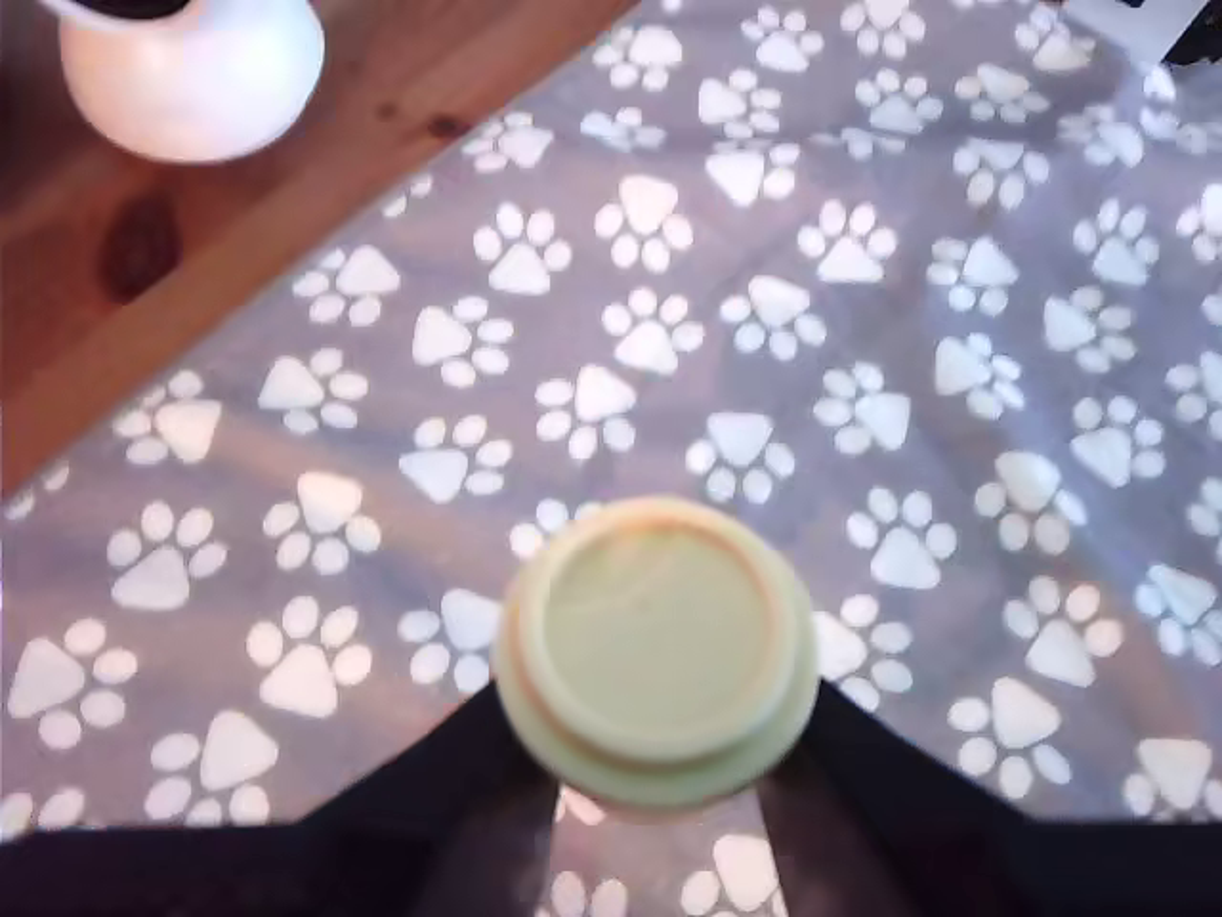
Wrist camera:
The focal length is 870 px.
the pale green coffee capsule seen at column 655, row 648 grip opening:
3.2 centimeters
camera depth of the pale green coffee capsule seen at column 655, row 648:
8.4 centimeters
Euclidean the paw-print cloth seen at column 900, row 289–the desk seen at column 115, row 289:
25.6 centimeters
